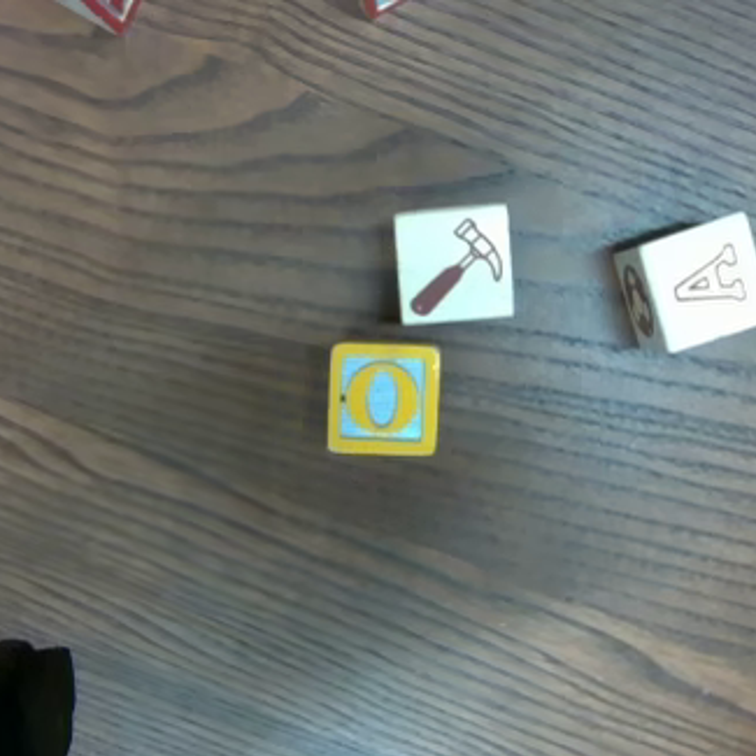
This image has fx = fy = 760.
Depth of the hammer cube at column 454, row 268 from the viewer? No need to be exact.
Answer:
200 mm.
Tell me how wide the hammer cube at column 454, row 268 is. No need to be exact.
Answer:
29 mm.
